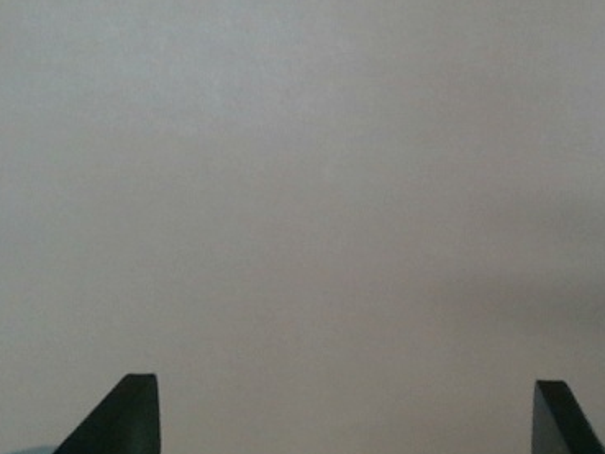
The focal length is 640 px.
### the depth at the spot at pixel x=68, y=272? Round it. Don't use digits.
Twenty-eight inches.

### How far into the scene is the spot at pixel x=7, y=389, counting from the camera? Round it. Don't use digits.
Twenty-nine inches.

### How far is the spot at pixel x=535, y=318 from where the picture was taken? Round it. Don't use digits.
Twenty-five inches.

### Need depth of the spot at pixel x=504, y=264 from the camera. Round it. Don't use digits.
Twenty-five inches.

### If I'm looking through this camera, how far away is the spot at pixel x=199, y=179? Round it. Don't use digits.
Twenty-six inches.

